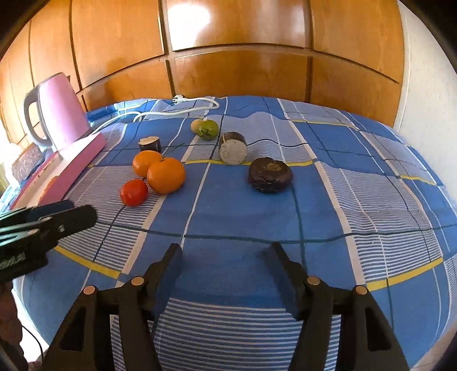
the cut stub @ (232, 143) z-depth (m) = 0.19
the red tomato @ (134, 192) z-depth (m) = 0.16
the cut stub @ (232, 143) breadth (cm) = 3
